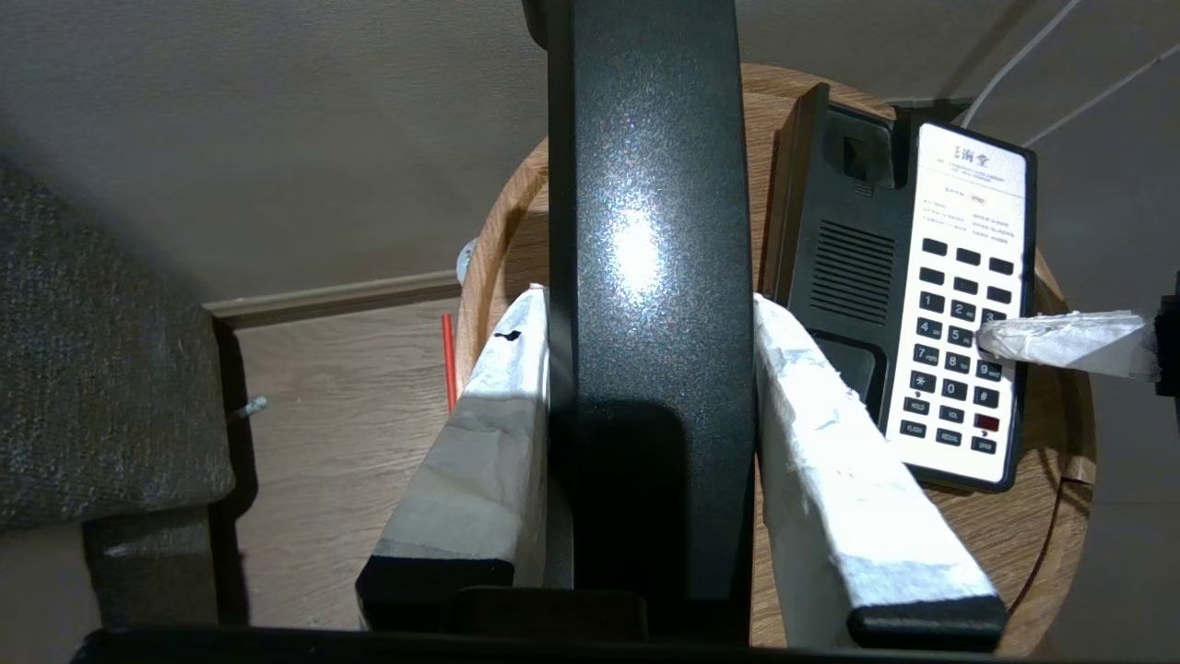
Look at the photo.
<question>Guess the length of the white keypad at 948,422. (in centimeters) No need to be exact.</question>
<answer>~19cm</answer>
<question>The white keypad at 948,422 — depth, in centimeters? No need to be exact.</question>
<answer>~32cm</answer>
